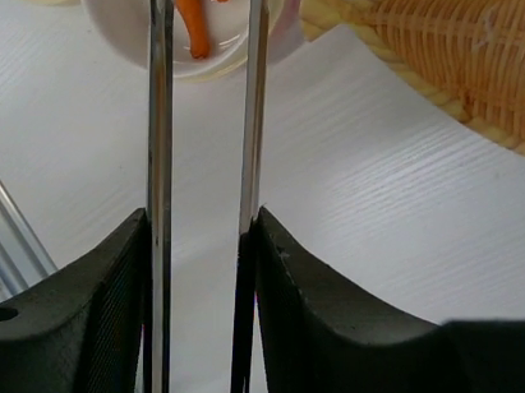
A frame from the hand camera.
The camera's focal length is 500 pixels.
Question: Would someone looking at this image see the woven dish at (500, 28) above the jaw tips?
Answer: Yes.

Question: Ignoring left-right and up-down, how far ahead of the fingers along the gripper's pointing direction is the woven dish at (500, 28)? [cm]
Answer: The approach-axis offset between the TCP and the woven dish at (500, 28) is 11.5 cm.

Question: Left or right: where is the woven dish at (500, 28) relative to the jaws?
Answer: The lateral correction needed for the woven dish at (500, 28) is to the right.

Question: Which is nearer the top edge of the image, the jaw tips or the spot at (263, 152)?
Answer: The spot at (263, 152) is nearer the top of the image than the jaw tips.

